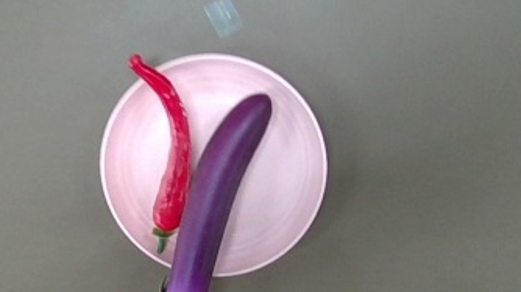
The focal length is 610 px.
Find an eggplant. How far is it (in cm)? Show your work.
Location: (234, 142)
Opposite edges: (181, 220), (224, 235)
Size in pixels = sqrt((224 - 181)^2 + (235 - 220)^2) = 46 px
Actual size ≈ 3.9 cm
Distance = focal length * actual size / size in pixels = 610 * 3.9 / 46 = 51.7 cm
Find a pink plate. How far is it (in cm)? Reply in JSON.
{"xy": [279, 197], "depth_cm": 53.4}
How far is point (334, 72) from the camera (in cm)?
52.2
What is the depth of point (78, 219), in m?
0.576
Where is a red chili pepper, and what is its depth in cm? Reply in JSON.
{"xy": [172, 197], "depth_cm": 53.4}
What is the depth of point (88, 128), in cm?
56.0
